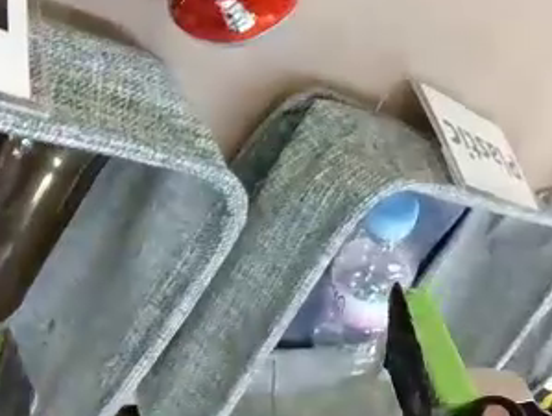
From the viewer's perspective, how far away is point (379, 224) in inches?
16.00

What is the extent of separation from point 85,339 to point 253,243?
97mm

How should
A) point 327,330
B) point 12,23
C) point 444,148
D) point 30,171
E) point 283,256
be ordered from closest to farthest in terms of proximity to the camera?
point 12,23 → point 30,171 → point 283,256 → point 444,148 → point 327,330

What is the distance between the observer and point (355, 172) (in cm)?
30.2

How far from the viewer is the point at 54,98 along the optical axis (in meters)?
0.191

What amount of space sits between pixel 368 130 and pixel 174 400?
0.176 m

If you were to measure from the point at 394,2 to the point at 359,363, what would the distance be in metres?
0.339

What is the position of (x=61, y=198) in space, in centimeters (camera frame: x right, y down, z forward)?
(-8.0, -0.3, 24.2)

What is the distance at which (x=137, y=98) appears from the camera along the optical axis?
9.16 inches

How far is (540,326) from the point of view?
0.825 m

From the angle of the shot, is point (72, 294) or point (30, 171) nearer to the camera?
point (30, 171)

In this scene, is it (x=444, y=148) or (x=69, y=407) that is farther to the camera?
(x=444, y=148)

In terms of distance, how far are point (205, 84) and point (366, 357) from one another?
351mm

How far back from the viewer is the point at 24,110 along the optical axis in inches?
6.94

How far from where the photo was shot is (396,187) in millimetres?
295

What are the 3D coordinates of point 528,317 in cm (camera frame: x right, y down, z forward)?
(20.3, 8.8, 50.8)

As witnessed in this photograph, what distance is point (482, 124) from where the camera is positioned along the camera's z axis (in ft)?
1.452

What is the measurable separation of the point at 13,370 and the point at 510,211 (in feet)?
1.031

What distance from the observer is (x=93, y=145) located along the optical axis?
196 millimetres

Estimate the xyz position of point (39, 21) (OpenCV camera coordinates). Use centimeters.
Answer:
(-8.3, -6.6, 22.0)

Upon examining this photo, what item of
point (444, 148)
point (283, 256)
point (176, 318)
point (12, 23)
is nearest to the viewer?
point (12, 23)

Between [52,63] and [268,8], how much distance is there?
0.081m

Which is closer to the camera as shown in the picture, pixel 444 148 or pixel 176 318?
pixel 176 318
